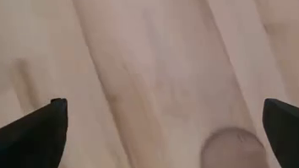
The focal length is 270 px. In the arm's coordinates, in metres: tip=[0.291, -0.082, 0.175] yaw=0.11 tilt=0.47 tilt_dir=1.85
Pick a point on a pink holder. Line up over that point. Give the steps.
Pink holder: at (236, 164)
Spot straight below the gripper: (168, 103)
Offset right in the picture ≈ 0.070 m
Offset up in the picture ≈ -0.064 m
Picture right, in the arm's axes = (cos(yaw), sin(yaw)) = (cos(0.11), sin(0.11)) = (0.994, 0.110)
Picture up, in the arm's axes = (-sin(yaw), cos(yaw)) = (-0.110, 0.994)
Move = offset right * picture right + offset up * picture up = 0.070 * (0.994, 0.110) + (-0.064) * (-0.110, 0.994) = (0.077, -0.056) m
Target = tip + move = (0.291, -0.082) + (0.077, -0.056) = (0.368, -0.138) m
Distance to move = sqrt(0.077^2 + (-0.056)^2) = 0.095 m
Already lined up (within 0.02 m)? 0.095 >= 0.02, so no
